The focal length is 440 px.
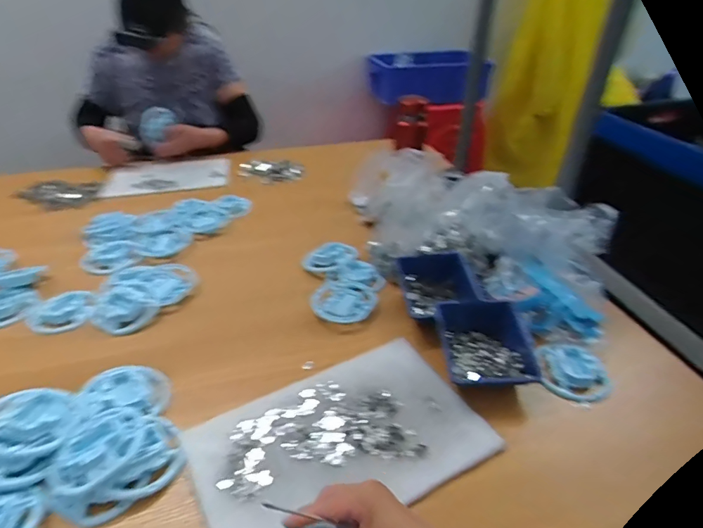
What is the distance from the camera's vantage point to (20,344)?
2.223ft

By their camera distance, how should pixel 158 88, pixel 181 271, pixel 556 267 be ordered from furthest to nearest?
pixel 158 88 > pixel 181 271 > pixel 556 267

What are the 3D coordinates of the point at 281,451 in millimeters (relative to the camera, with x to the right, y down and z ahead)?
(-83, 222, 525)

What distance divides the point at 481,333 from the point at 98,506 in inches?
20.81

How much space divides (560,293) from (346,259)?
0.36 metres

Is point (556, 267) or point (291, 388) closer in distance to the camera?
point (291, 388)

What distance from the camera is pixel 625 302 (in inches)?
46.61

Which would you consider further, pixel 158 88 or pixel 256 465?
pixel 158 88

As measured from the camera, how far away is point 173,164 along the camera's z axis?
1.20 m

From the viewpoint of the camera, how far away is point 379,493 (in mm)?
375

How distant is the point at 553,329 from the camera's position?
67.4 centimetres

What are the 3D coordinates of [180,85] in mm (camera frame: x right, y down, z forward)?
(-509, -530, 1315)

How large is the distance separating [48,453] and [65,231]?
586 mm

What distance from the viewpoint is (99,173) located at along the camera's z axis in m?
1.19

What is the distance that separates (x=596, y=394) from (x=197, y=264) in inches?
27.31

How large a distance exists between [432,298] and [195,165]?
784 mm

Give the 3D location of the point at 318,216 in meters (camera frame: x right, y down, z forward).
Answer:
(-0.074, -0.105, 0.977)

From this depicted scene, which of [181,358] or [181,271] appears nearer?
[181,358]

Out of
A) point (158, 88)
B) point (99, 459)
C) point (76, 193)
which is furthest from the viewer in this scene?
point (158, 88)

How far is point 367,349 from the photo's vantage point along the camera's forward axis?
666 mm

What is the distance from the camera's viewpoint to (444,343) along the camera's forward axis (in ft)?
2.08

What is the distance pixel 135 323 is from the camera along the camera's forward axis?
27.89 inches

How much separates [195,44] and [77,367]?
98.8 centimetres
